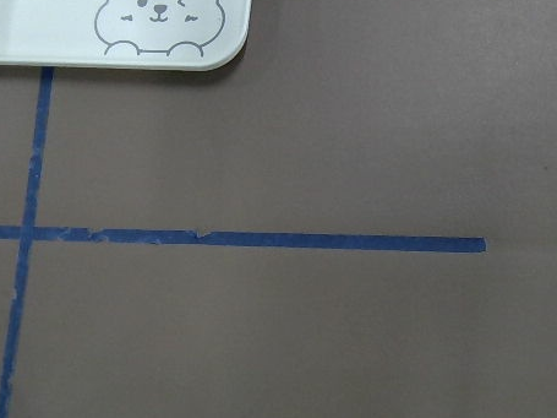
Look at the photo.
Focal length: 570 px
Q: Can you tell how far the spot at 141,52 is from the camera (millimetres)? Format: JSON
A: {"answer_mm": 434}
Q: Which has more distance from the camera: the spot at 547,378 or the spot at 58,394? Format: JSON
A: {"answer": "spot at 58,394"}
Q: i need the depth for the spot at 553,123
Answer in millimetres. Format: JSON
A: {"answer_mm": 363}
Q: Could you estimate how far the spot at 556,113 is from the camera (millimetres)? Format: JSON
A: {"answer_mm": 364}
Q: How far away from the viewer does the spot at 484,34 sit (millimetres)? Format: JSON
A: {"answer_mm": 384}
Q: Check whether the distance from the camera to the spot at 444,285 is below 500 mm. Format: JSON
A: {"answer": true}
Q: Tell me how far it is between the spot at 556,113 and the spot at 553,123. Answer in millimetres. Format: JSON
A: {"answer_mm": 7}
